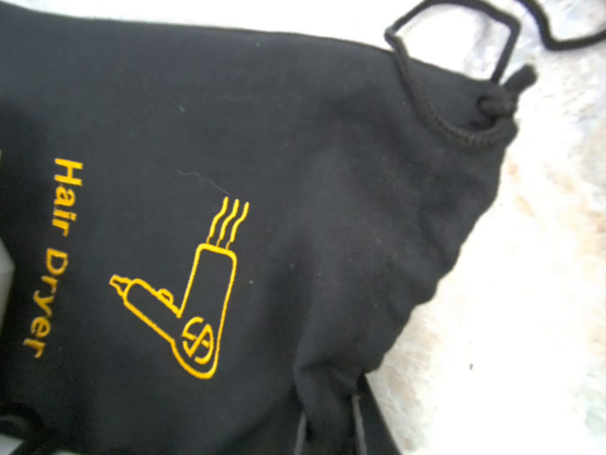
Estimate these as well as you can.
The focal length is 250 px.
Prompt: Suppose the black pouch at <286, 138> got nudged directly away from the drawstring at <424, 114>. Would it move to the left or right in the image?
Response: left

Prompt: Moving a pointer leftward across the image, is the drawstring at <424, 114> reached after the black pouch at <286, 138>?
Response: no

